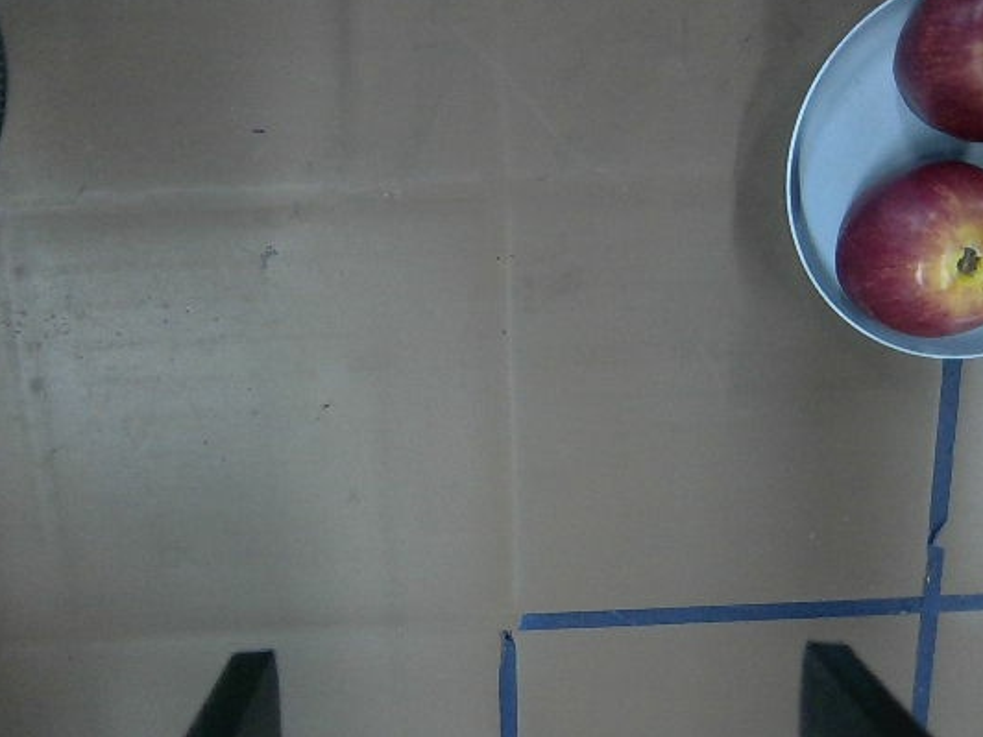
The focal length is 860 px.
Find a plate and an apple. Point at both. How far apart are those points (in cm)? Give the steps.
Plate: at (856, 137), depth ~ 41.8 cm
Apple: at (937, 242), depth ~ 36.5 cm
Difference in the image plane ~ 6.0 cm
Depth difference = 41.8 - 36.5 = 5.3 cm
Total distance = sqrt(difference in the image plane**2 + depth difference**2) = sqrt(6.0**2 + 5.3**2) = 8.0 cm
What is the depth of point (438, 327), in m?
0.440
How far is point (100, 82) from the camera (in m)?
0.412
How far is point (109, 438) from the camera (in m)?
0.449
